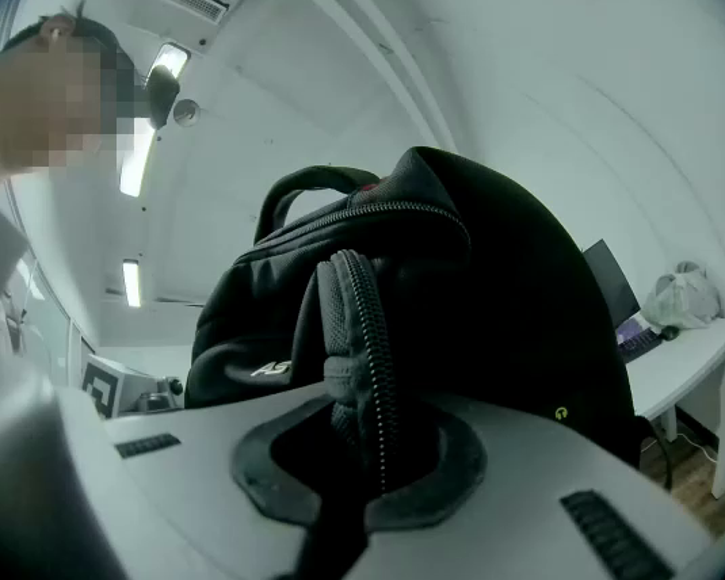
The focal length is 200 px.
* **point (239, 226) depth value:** 2.47 m
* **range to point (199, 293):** 3.33 m
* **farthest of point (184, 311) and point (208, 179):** Point (184, 311)
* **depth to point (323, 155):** 1.97 m
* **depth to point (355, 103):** 1.54 m
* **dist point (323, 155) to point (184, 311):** 3.57 m
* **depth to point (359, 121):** 1.71 m
